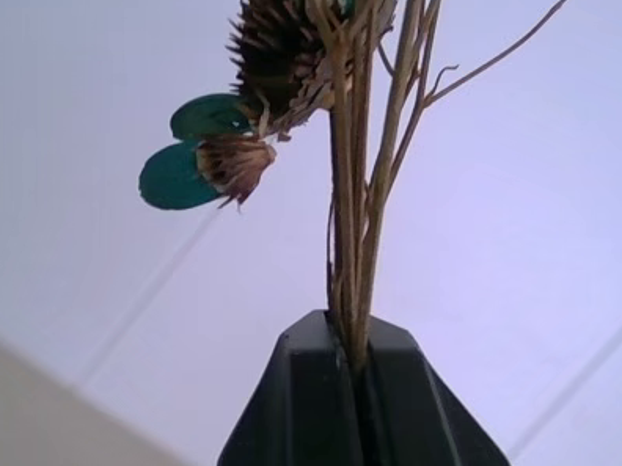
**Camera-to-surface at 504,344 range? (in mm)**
613

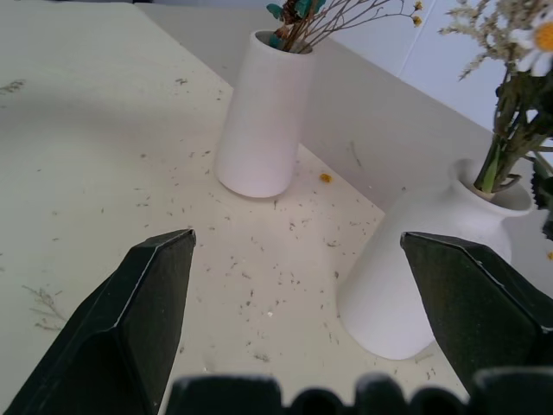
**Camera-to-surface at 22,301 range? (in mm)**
217

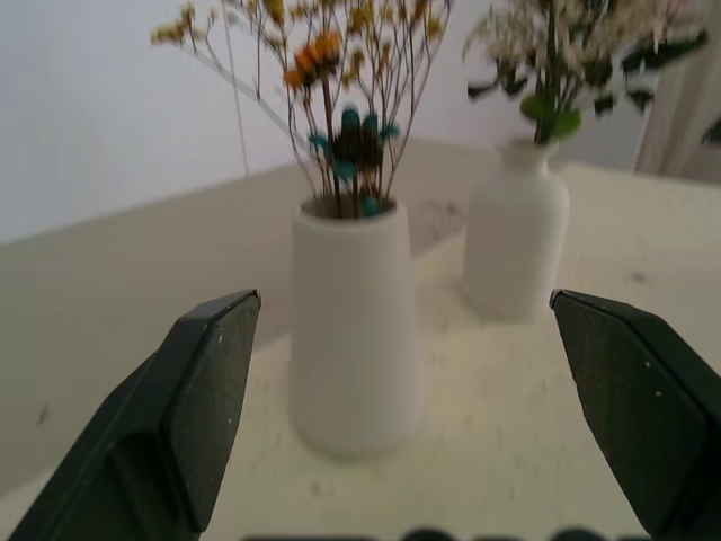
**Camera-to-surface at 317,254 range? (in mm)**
204

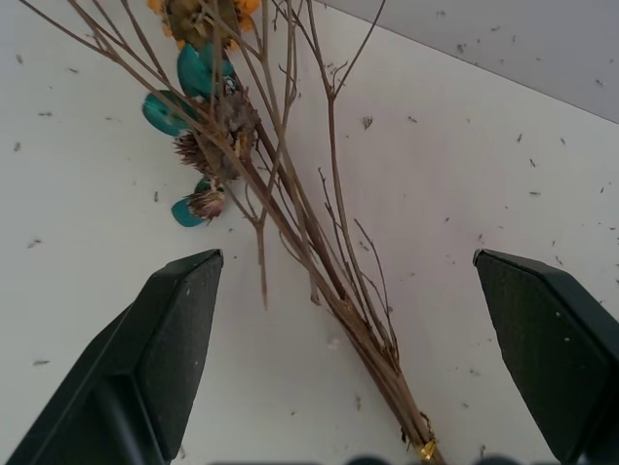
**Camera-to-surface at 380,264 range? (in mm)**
139

